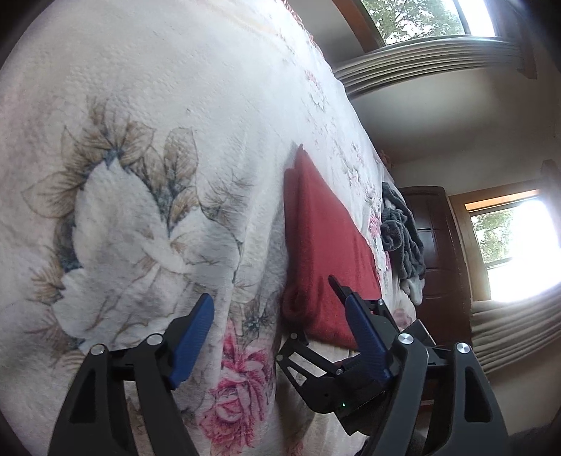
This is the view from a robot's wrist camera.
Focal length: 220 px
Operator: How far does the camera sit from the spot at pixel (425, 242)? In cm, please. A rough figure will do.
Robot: about 137 centimetres
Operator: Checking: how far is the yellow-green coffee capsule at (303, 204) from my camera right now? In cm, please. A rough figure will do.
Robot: I can't tell, because I don't see any yellow-green coffee capsule.
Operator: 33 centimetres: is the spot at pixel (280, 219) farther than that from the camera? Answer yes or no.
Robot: no
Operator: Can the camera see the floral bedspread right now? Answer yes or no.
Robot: yes
